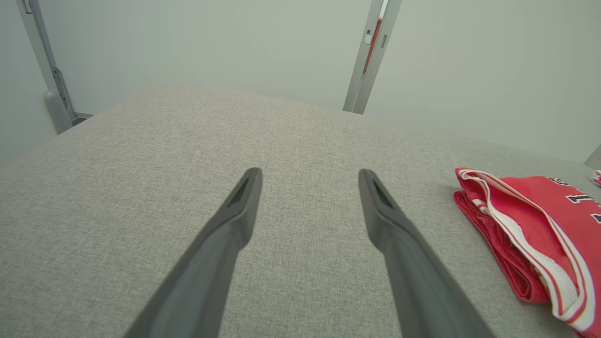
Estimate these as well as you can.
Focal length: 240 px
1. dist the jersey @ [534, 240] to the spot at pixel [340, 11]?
68.7 cm
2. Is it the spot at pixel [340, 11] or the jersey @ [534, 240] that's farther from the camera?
The spot at pixel [340, 11]
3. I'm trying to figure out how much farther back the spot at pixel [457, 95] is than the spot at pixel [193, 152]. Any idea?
48.6 cm
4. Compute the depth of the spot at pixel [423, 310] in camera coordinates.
5.7 cm
